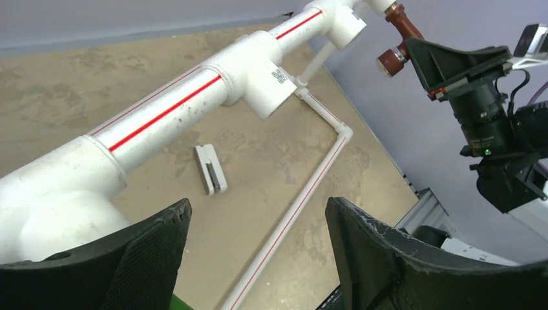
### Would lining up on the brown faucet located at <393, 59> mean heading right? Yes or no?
Yes

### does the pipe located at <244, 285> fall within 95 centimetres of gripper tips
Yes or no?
Yes

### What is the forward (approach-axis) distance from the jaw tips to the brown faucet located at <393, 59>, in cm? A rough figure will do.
Close to 30 centimetres.

